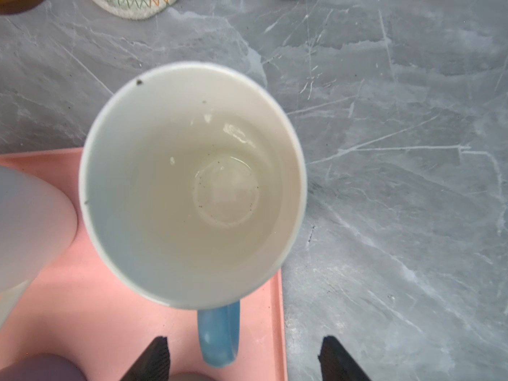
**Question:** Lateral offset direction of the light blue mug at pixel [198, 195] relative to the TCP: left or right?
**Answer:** left

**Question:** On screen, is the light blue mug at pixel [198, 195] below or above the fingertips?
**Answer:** above

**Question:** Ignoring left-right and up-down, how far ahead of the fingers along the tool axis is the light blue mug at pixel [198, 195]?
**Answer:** roughly 114 millimetres

